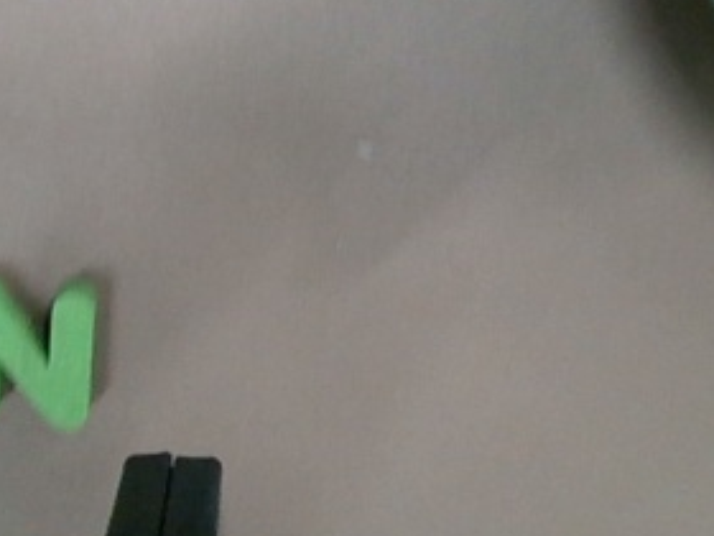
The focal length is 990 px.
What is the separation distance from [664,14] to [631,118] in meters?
0.024

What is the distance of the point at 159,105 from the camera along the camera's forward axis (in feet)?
0.683

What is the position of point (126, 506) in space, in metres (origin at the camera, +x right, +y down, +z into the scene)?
(-0.033, 0.034, 0.142)

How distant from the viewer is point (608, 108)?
0.751 feet

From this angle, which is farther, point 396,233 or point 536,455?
point 536,455

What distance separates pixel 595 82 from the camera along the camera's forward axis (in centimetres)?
22.6

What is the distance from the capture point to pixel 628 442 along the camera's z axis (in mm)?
257

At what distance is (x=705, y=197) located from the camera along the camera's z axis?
0.790 ft

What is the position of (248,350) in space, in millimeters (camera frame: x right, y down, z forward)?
(-25, 19, 230)

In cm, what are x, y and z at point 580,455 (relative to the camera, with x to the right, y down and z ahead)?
(5.3, 4.5, 25.6)

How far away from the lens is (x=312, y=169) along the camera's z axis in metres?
0.220

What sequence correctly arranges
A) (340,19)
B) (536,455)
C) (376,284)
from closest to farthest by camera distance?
(340,19)
(376,284)
(536,455)

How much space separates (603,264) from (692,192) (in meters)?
0.026

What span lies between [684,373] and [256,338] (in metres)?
0.105

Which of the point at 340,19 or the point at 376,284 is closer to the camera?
the point at 340,19

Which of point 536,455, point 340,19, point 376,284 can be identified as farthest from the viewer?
point 536,455

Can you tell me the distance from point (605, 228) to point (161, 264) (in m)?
0.103

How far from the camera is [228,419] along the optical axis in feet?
0.767

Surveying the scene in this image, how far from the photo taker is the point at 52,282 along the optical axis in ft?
0.705

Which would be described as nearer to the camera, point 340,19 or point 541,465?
point 340,19

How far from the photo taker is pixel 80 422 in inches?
8.65

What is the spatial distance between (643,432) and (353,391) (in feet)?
0.243

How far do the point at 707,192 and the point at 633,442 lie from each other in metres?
0.064
